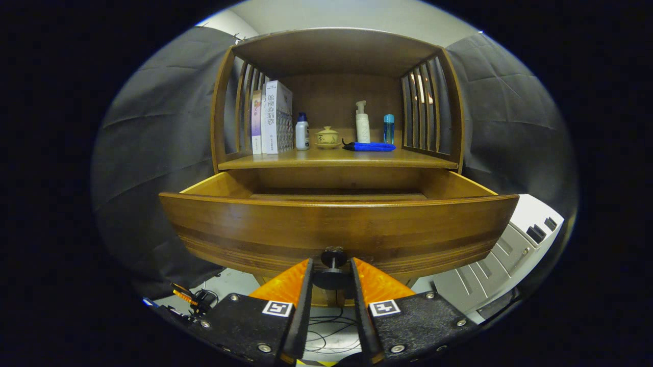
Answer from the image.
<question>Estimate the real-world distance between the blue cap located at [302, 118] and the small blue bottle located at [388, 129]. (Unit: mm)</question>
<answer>285</answer>
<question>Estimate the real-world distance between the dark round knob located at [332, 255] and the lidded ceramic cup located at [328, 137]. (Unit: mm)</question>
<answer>423</answer>
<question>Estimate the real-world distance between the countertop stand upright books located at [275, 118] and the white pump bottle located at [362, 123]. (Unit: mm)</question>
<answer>279</answer>
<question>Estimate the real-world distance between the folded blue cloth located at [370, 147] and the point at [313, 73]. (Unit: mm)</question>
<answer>431</answer>
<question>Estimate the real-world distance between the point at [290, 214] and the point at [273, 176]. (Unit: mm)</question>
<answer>360</answer>
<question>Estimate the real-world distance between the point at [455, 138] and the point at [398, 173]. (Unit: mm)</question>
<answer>212</answer>
